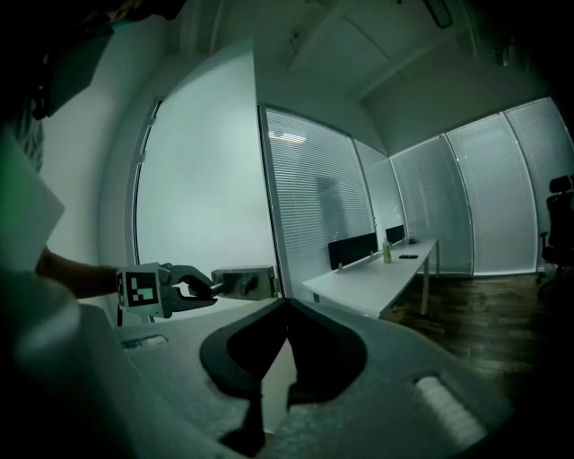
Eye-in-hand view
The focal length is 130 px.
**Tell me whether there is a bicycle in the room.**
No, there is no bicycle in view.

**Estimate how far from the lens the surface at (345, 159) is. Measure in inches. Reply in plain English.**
The camera's distance to the surface at (345, 159) comes out to 53.9 inches.

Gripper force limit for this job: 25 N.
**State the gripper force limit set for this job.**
25 N

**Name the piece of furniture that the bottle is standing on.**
the white desk

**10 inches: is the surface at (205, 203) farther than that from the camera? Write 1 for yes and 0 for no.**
1

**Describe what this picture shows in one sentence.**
A wide-angle view past a gripper's dark jaws shows an office with a long white desk, windows with blinds, a dark chair on the right, and an arm beside another gripper with a black-and-white marker on the left.

